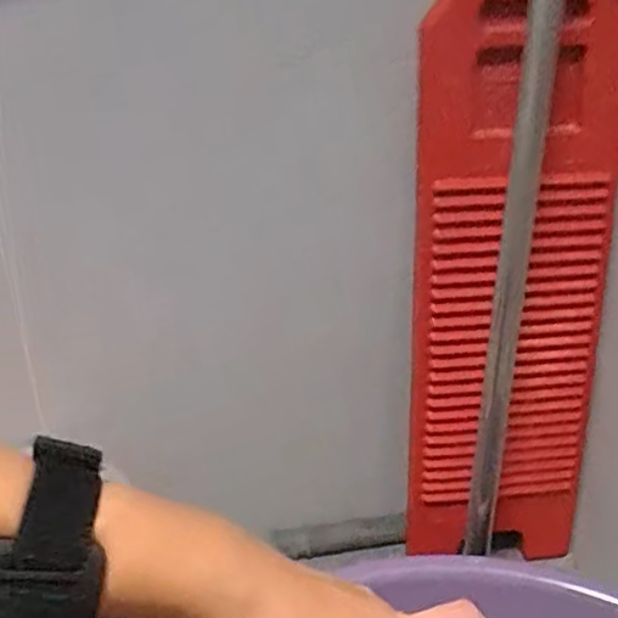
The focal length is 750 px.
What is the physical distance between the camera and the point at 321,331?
0.823 metres

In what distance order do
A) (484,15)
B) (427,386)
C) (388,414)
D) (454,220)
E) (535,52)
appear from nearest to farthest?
(535,52), (484,15), (454,220), (427,386), (388,414)

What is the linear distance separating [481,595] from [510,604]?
26mm

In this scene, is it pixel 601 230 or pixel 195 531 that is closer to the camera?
pixel 195 531

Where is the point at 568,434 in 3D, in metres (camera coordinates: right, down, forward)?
(0.282, 0.137, 0.803)

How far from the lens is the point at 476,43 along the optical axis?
0.628 meters

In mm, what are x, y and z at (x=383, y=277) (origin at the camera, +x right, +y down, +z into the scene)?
(79, -33, 792)

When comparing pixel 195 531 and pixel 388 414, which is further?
pixel 388 414

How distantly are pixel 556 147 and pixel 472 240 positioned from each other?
0.110 metres

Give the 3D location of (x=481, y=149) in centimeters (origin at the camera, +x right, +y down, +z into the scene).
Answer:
(15.6, -14.5, 67.9)

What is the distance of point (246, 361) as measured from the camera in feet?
2.713

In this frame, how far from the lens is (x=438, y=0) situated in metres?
0.629

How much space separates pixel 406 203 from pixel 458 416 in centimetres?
22.7

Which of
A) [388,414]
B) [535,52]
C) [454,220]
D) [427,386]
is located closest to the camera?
[535,52]

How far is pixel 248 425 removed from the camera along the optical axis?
0.882 meters

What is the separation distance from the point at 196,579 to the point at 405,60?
0.468m

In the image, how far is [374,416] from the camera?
901 mm

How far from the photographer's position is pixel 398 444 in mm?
919

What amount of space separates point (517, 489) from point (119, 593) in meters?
0.676

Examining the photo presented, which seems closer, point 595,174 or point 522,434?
point 595,174

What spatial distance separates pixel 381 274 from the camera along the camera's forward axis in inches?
31.04

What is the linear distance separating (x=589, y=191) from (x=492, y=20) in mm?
189

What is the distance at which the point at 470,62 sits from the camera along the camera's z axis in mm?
639
